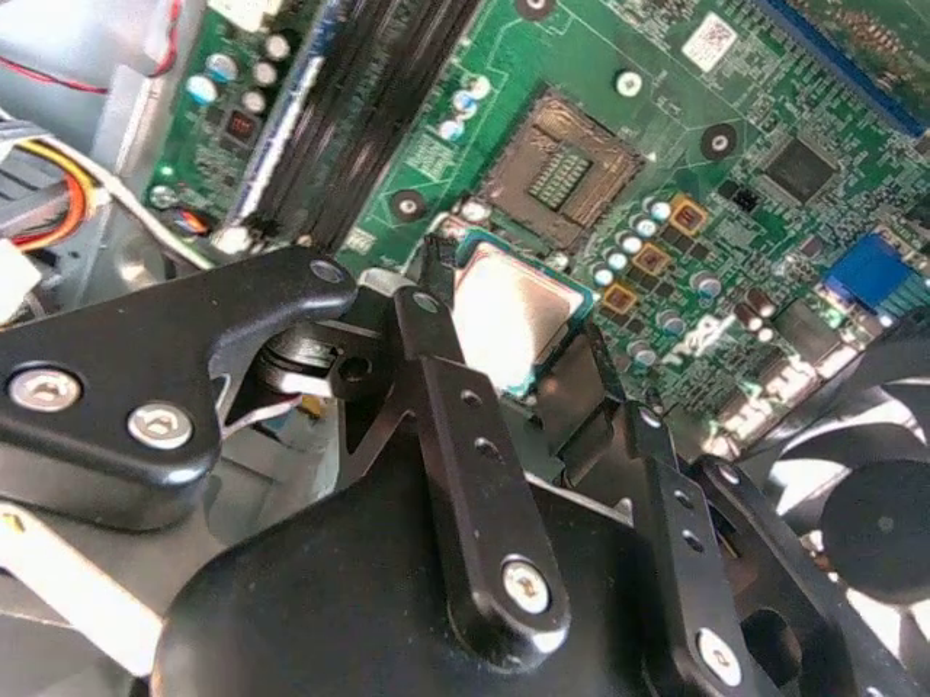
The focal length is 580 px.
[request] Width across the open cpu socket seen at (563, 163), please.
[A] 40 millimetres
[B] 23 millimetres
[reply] A
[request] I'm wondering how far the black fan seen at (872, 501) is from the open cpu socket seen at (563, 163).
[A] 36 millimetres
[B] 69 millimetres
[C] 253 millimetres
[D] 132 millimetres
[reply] D
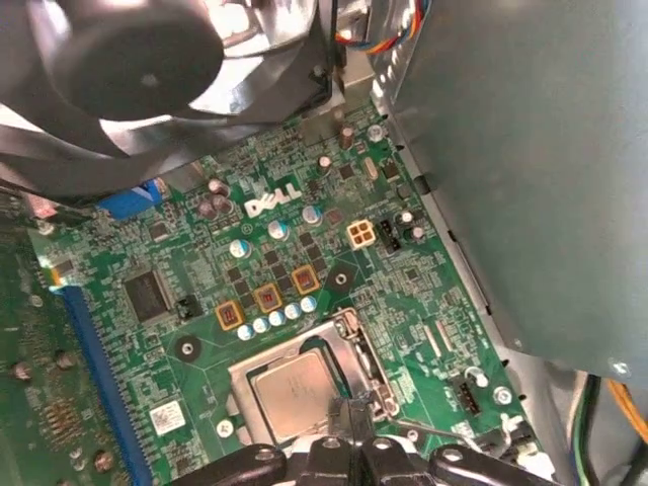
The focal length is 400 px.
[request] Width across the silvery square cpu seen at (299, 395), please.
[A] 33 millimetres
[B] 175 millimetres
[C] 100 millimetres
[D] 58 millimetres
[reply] A
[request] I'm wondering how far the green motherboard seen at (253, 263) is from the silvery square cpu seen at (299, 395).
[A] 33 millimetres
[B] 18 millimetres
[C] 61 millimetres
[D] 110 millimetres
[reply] C
